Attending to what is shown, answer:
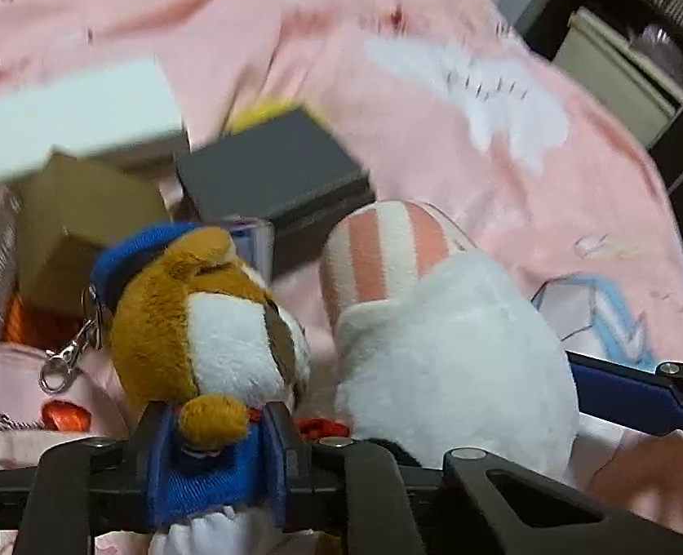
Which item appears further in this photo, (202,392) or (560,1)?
(560,1)

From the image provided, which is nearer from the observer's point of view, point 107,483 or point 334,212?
point 107,483

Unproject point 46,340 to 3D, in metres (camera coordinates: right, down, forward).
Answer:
(-0.124, 0.028, 0.236)

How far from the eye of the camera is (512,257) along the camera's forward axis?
26.7 cm

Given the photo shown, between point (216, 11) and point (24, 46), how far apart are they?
199 millimetres

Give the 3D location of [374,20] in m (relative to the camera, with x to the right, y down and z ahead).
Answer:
(0.046, -0.294, 0.662)

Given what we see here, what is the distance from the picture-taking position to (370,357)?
6.51 inches

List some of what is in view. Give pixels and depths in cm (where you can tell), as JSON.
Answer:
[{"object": "metal keychain clasp", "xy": [62, 368], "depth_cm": 21.3}, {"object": "dark grey box", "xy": [273, 175], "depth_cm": 25.8}, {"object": "tan carton", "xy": [77, 232], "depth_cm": 21.1}, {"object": "small brown-and-white plush dog", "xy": [214, 330], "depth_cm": 15.2}, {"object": "white box", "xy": [40, 144]}]

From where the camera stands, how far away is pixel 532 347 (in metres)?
0.161

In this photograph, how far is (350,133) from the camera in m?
0.343

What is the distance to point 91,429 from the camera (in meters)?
0.211

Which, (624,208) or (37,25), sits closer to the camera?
(37,25)

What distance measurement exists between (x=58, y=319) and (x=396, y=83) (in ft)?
0.810

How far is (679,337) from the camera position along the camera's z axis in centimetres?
25.0

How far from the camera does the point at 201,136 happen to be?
318mm

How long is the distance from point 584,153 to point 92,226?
0.393 metres

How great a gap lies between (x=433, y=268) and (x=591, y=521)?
4.05 inches

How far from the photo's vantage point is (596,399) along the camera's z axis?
180 mm
